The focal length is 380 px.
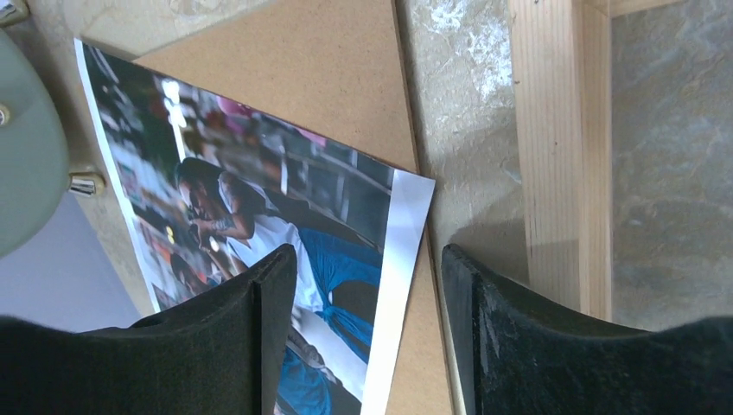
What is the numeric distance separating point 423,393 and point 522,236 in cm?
10.9

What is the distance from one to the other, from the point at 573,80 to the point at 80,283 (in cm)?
59.2

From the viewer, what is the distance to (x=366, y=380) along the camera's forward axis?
0.719 feet

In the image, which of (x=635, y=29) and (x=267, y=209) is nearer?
(x=635, y=29)

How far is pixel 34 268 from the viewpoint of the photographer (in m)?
0.45

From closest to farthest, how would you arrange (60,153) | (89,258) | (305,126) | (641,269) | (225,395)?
(225,395) → (641,269) → (305,126) → (60,153) → (89,258)

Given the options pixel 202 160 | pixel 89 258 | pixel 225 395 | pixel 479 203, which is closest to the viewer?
pixel 225 395

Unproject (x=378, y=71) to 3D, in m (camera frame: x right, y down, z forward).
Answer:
(0.002, -0.051, 0.134)

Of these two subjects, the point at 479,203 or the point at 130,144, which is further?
the point at 130,144

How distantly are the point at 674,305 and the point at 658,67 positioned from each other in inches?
2.70

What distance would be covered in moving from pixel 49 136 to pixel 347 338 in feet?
1.01

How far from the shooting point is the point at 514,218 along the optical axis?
0.425 feet

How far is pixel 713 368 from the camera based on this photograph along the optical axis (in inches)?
1.38

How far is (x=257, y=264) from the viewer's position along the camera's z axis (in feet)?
0.39

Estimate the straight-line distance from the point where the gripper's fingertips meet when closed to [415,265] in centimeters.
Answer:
2.4

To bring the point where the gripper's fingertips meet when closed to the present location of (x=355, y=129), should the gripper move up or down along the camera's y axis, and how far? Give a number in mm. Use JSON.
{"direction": "up", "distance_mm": 49}

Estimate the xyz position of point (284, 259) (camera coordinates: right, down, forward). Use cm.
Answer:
(-2.9, 1.5, 12.5)

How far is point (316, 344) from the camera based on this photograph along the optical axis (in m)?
0.24

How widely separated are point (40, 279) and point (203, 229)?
1.146ft

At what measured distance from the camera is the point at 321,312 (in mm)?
217

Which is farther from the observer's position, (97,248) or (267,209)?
(97,248)

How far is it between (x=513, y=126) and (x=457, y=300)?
0.06m

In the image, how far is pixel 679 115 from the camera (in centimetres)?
9.2

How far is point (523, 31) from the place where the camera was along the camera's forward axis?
8.8 cm

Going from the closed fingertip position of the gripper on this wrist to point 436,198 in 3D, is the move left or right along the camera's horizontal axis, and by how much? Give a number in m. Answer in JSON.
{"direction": "right", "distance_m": 0.026}

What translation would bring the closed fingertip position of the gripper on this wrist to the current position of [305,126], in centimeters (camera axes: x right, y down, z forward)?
(-2.9, -5.4, 1.7)

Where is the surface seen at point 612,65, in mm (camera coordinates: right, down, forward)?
(62, -38, 96)
